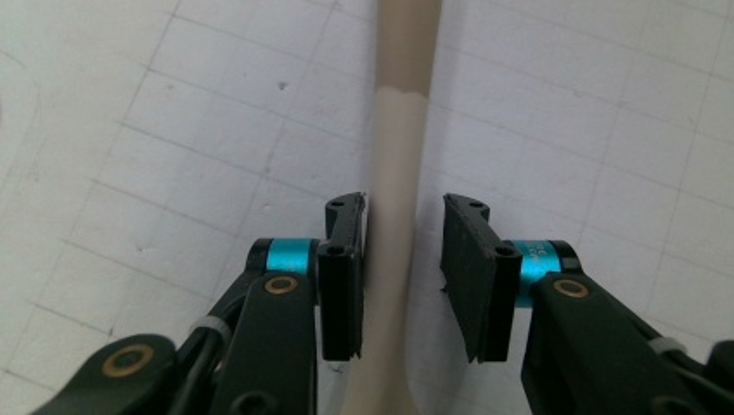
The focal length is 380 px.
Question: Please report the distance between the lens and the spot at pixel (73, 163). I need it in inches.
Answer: 4.6 inches.

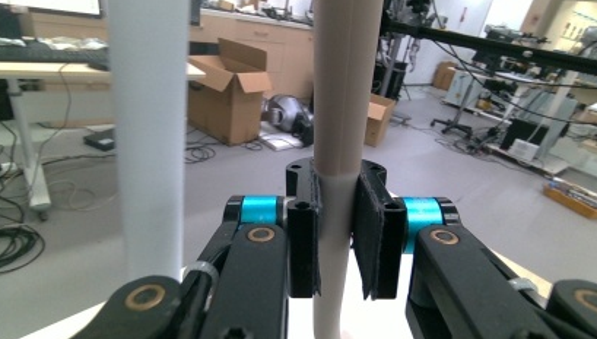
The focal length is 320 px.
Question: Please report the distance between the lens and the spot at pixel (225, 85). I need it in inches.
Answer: 80.9 inches.

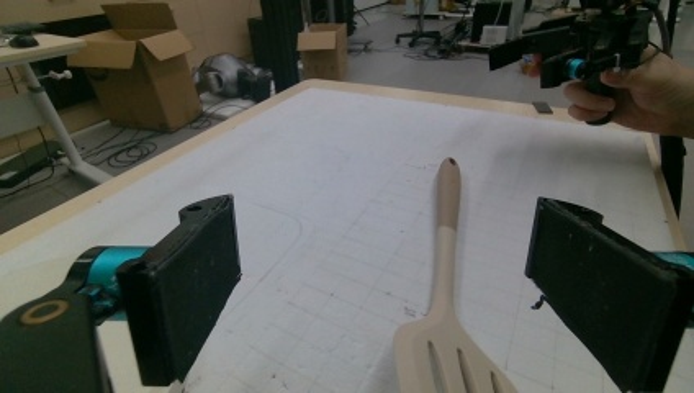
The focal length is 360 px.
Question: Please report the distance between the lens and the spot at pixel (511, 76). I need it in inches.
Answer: 103.7 inches.

